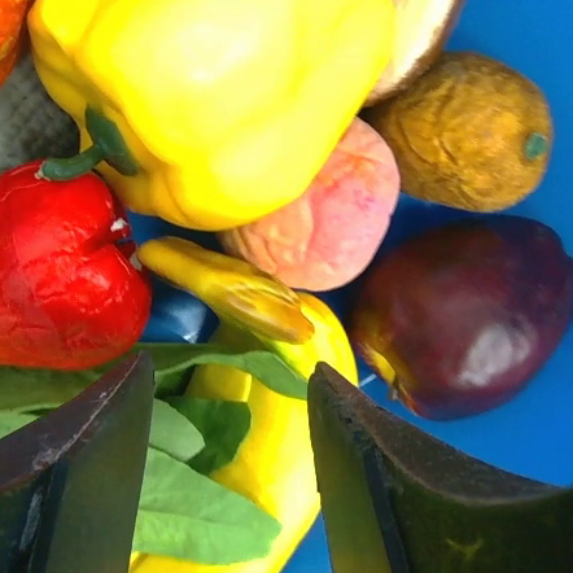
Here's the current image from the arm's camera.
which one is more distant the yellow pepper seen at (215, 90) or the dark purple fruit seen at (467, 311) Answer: the dark purple fruit
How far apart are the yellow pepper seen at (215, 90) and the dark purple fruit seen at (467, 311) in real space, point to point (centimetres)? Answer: ~11.0 centimetres
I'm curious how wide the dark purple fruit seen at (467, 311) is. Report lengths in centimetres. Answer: ~7.8 centimetres
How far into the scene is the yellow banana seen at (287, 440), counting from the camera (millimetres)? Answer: ~193 millimetres
